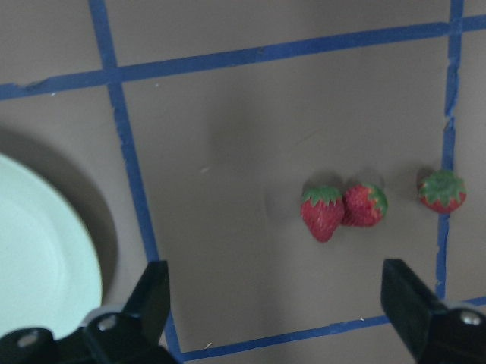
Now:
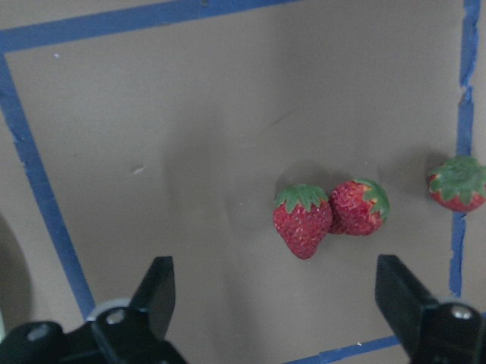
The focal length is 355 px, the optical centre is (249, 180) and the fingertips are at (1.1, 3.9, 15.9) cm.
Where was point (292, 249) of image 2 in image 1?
[314, 234]
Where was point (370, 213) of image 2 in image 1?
[372, 209]
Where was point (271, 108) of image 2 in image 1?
[302, 128]
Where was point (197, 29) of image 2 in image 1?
[254, 69]
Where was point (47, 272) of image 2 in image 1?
[131, 243]
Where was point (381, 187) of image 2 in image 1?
[382, 191]
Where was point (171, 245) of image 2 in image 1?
[223, 228]
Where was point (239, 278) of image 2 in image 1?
[272, 256]
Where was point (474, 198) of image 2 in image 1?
[450, 202]
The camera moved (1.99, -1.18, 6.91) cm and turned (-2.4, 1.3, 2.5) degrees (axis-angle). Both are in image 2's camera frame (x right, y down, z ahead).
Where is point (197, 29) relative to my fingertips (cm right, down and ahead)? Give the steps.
Match in image 1: (254, 69)
Lens distortion: small
Without the rotation = (254, 69) rotated by (2.4, -1.3, -2.5) degrees = (241, 53)
Shift in x = 241 − 197 = 44 px
Pixels from centre = 241 − 249 = -8 px
Depth = (focal length × move right − pixels from centre × move ahead) / shift = (355 × 1.99 − (-8) × 6.91) / 44 = (706.45 − (-55.28)) / 44 = 761.73 / 44 = 17.3 cm
Right of the camera = (x − centre x) × depth / focal length = (197 − 249) × 17.3 / 355 = -2.5 cm
Down from the camera = (y − centre y) × depth / focal length = (29 − 180) × 17.3 / 355 = -7.4 cm
Offset = (right, down, depth) − fingertips = (-2.5, -7.4, 17.3) − (1.1, 3.9, 15.9) = (-3.6, -11.3, 1.4) cm
Is that point where the fingertips would close? no
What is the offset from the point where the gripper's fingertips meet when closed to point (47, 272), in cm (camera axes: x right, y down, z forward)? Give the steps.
Match in image 1: (131, 243)
Lens distortion: small
Without the rotation = (131, 243) rotated by (2.4, -1.3, -2.5) degrees = (125, 233)
Shift in x = 125 − 47 = 78 px
Pixels from centre = 125 − 249 = -124 px
Depth = (focal length × move right − pixels from centre × move ahead) / shift = (355 × 1.99 − (-124) × 6.91) / 78 = (706.45 − (-856.84)) / 78 = 1563.29 / 78 = 20.0 cm
Right of the camera = (x − centre x) × depth / focal length = (47 − 249) × 20.0 / 355 = -11.4 cm
Down from the camera = (y − centre y) × depth / focal length = (272 − 180) × 20.0 / 355 = 5.2 cm
Offset = (right, down, depth) − fingertips = (-11.4, 5.2, 20.0) − (1.1, 3.9, 15.9) = (-12.5, 1.3, 4.1) cm
Is that point where the fingertips would close? no
